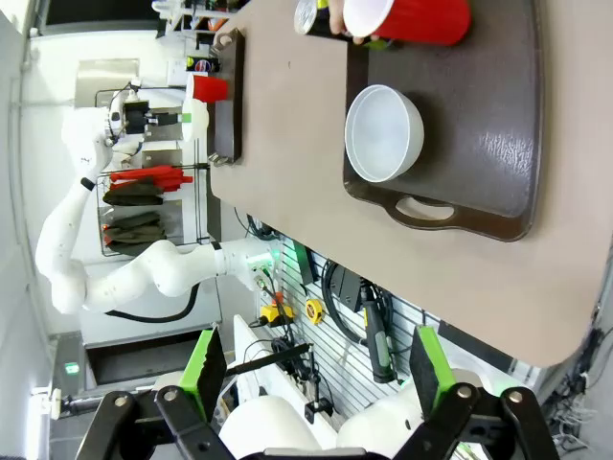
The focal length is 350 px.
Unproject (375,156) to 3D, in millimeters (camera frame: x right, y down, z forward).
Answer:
(82, -103, 430)

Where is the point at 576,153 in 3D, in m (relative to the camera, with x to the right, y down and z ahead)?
(0.234, -0.074, 0.238)

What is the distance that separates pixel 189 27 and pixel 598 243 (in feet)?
10.886

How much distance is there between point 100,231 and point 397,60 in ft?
12.878

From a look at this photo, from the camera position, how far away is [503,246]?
1.053ft

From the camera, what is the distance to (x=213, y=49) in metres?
0.953

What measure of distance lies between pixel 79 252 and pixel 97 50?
2284mm

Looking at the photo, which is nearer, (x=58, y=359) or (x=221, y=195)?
(x=221, y=195)

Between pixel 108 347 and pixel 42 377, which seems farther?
pixel 108 347

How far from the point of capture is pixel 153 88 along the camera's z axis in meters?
3.291

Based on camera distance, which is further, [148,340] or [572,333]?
[148,340]

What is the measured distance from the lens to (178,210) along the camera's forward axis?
3.724 meters

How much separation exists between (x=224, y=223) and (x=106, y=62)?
2.283m

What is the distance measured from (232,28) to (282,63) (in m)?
0.382

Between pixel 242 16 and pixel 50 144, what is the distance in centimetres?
344.4

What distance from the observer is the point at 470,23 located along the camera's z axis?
0.300 meters

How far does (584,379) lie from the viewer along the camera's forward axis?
83.9 cm

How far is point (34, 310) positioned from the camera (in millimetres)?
3270

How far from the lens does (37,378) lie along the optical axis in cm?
296.7

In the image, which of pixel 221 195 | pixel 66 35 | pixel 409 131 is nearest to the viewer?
pixel 409 131

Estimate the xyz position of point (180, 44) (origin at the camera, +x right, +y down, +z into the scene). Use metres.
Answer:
(-1.440, -2.126, 3.238)

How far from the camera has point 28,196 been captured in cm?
299.8

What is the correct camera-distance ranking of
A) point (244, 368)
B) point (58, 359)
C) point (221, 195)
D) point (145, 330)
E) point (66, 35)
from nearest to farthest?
point (244, 368) → point (221, 195) → point (66, 35) → point (58, 359) → point (145, 330)
